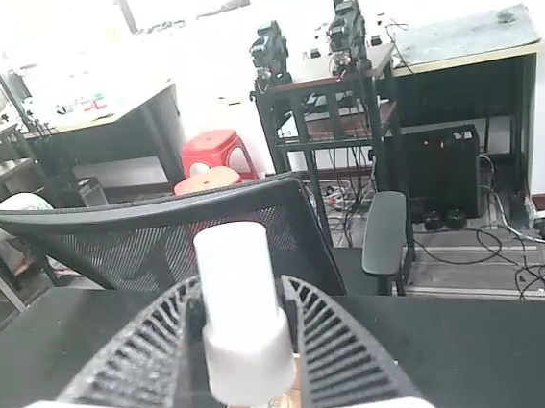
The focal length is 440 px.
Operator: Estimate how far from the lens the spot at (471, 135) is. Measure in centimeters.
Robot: I'd estimate 146.0 centimeters.
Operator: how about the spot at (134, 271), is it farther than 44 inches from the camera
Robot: no
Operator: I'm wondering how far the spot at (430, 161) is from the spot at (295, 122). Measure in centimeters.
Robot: Around 57.1 centimeters, point to point.
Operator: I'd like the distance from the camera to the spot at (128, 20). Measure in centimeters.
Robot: Approximately 201.7 centimeters.
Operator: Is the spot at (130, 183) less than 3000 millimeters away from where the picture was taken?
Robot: yes
